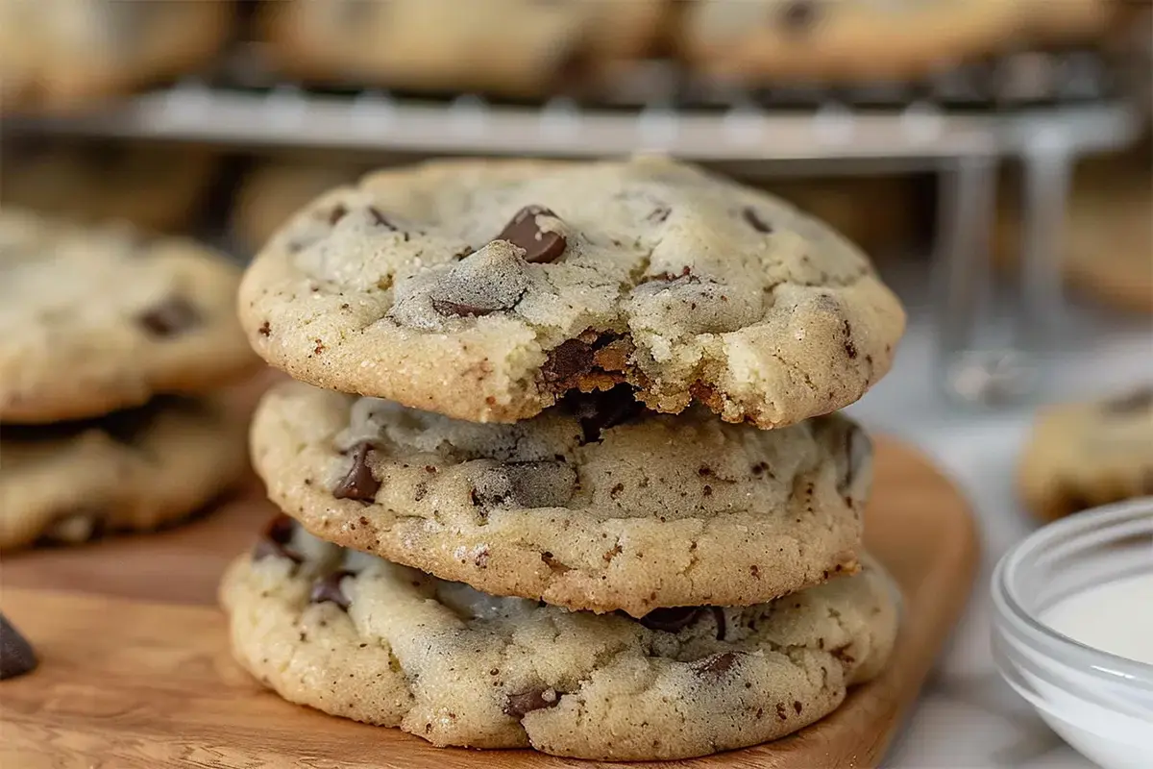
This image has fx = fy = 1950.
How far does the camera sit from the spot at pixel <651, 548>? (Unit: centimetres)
The depth is 24.2 cm.

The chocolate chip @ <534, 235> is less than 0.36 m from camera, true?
Yes

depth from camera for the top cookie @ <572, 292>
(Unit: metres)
0.245 m from the camera.

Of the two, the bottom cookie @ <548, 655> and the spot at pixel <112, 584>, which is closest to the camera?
The bottom cookie @ <548, 655>, by the look of it.

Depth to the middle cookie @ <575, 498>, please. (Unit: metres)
Its depth is about 0.251 m.

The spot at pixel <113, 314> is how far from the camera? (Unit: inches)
Roughly 12.5 in from the viewpoint.

